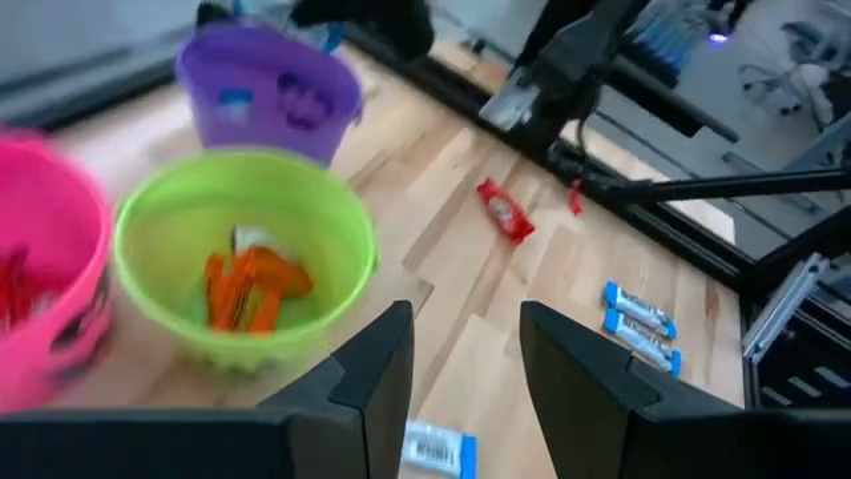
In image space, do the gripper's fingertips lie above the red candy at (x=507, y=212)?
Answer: no
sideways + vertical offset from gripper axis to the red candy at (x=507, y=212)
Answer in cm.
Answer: 8.0 cm to the right and 8.3 cm down
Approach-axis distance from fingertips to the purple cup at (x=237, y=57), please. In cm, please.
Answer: roughly 33.3 cm
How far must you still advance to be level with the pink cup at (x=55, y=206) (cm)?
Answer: roughly 16.5 cm
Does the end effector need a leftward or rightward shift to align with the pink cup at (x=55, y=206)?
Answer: left
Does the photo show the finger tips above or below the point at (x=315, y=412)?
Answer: above
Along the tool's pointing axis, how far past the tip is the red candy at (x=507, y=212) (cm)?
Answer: roughly 39.3 cm
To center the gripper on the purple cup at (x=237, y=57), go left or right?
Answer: left
